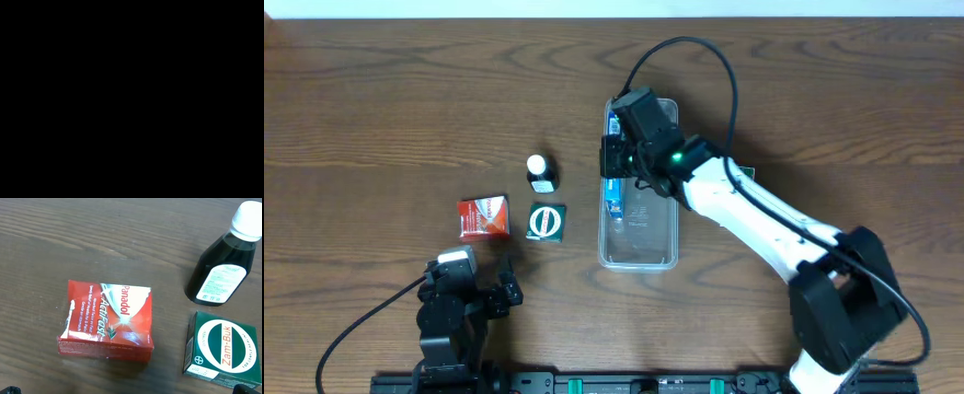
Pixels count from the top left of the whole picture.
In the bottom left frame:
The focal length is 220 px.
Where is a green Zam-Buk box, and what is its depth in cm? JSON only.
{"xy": [223, 347], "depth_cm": 20.1}
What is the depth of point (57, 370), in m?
0.201
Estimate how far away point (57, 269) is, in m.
0.271
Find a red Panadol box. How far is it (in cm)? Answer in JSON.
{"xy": [107, 321], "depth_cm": 19.7}
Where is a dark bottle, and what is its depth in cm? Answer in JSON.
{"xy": [225, 262], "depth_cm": 20.8}
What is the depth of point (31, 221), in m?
0.319
